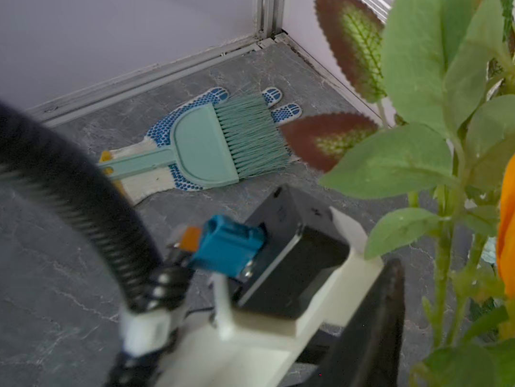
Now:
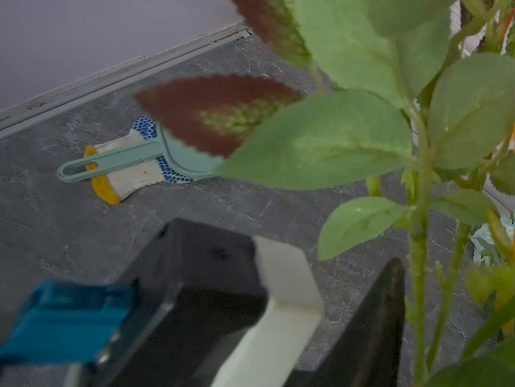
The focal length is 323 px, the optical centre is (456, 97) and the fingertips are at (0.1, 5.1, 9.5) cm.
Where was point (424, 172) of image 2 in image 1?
[458, 189]
